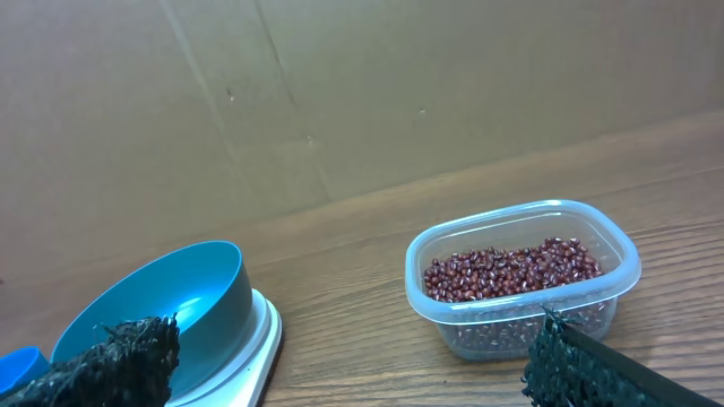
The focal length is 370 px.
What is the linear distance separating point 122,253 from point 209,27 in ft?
1.658

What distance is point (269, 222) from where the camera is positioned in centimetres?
66.6

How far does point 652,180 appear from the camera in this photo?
1.383 feet

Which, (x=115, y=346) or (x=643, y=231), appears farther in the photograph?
(x=643, y=231)

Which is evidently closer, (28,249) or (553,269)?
(553,269)

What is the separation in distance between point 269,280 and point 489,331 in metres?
0.316

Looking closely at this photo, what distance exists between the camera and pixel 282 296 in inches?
17.62

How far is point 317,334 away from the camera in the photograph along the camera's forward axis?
371 millimetres

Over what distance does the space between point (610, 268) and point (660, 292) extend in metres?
0.077

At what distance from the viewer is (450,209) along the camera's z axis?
1.665 feet

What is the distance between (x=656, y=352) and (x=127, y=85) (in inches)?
29.56

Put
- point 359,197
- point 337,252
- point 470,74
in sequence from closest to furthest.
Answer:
point 337,252 < point 470,74 < point 359,197

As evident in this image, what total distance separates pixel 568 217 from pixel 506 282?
0.256 ft

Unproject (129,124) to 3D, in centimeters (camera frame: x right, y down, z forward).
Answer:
(-40.1, -13.4, 63.6)

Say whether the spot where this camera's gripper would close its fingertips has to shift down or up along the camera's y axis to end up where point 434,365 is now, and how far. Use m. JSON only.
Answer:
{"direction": "down", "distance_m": 0.098}

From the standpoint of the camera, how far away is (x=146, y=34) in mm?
567

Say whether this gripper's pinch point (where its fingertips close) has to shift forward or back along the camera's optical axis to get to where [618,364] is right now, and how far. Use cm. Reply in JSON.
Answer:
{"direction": "back", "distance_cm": 2.6}

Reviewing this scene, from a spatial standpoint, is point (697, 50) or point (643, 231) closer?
point (643, 231)

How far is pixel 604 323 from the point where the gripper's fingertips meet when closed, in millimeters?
238

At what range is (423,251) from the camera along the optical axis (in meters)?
0.329

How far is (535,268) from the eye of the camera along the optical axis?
0.984 feet

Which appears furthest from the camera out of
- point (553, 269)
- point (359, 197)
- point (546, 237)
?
point (359, 197)

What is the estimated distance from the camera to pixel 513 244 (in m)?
0.333

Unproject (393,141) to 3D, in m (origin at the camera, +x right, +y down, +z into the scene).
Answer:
(0.056, -0.098, 0.603)

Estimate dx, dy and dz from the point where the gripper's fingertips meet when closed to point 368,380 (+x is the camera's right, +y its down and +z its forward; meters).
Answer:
(0.008, 0.113, 0.209)

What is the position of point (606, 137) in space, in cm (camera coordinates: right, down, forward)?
(37.3, -9.7, 54.8)

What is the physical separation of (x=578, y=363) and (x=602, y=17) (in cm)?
58.3
